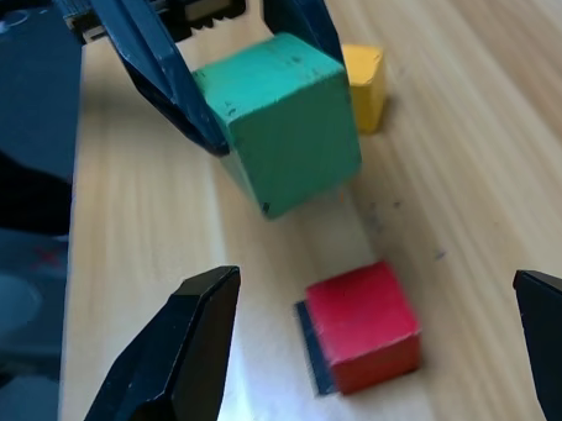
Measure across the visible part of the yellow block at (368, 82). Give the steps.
Real size ~ 5.6 cm
Opposite edges: (361, 45), (377, 130)
Apparent size = sqrt((377 - 361)**2 + (130 - 45)**2) = 86 px
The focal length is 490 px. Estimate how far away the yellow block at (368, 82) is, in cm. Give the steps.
Depth = focal length * real size / apparent size = 490 * 5.6 / 86 = 31.9 cm
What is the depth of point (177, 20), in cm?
19.3
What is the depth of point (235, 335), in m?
0.252
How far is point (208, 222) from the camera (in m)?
0.297
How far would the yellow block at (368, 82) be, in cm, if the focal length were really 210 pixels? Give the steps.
Depth = focal length * real size / apparent size = 210 * 5.6 / 86 = 13.7 cm
